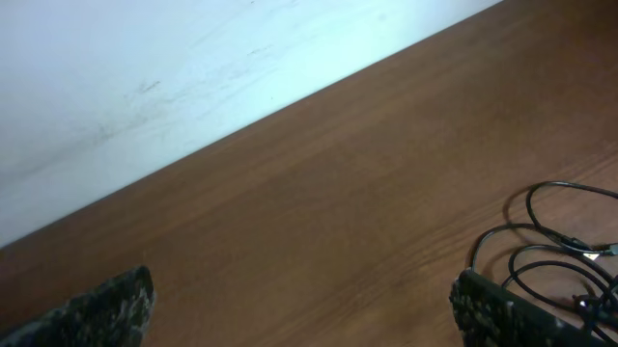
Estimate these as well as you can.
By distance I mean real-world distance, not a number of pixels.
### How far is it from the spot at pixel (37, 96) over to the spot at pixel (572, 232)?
79.9 centimeters

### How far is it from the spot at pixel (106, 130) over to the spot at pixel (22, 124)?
11.0 centimeters

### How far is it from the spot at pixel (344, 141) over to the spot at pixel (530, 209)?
32.0 centimeters

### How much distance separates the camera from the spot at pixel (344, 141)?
60.3 centimeters

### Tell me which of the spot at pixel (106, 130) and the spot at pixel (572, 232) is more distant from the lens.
The spot at pixel (106, 130)

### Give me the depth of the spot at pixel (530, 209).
46.2 centimeters

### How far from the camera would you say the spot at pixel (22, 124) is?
48.0 centimeters

